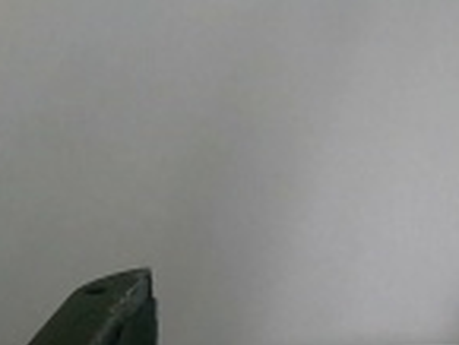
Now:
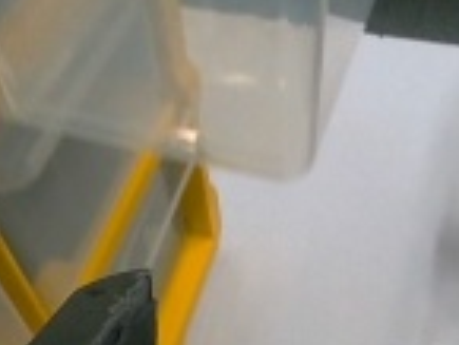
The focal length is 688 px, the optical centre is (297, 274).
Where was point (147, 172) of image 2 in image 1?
out of view
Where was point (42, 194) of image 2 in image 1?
out of view
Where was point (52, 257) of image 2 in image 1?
out of view
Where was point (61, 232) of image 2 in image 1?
out of view
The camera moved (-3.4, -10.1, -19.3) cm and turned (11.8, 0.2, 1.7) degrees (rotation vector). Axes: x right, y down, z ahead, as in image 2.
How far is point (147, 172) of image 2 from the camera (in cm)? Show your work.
Match in image 1: out of view, so can't triangulate
Depth ≈ 28.4 cm
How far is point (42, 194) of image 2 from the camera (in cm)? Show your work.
Match in image 1: out of view, so can't triangulate
Depth ≈ 21.2 cm
